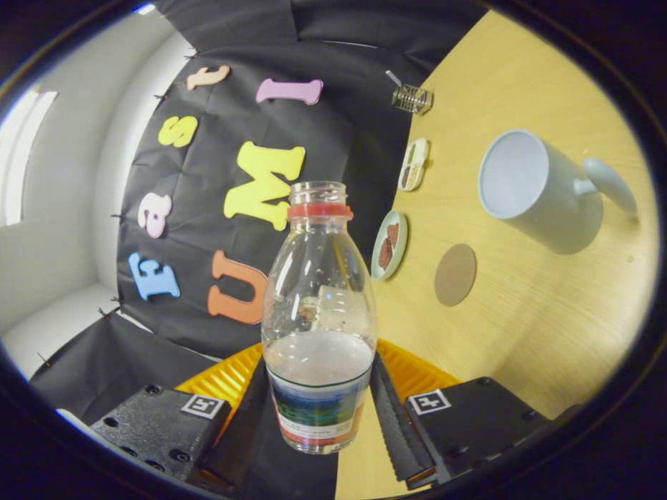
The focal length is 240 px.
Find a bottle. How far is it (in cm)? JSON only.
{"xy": [320, 320], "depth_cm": 9.5}
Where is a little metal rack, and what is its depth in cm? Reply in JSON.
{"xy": [410, 97], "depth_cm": 46.7}
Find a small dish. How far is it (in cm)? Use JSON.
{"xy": [389, 245], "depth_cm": 55.8}
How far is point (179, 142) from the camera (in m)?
0.90
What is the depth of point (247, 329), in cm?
95.8
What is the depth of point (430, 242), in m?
0.39
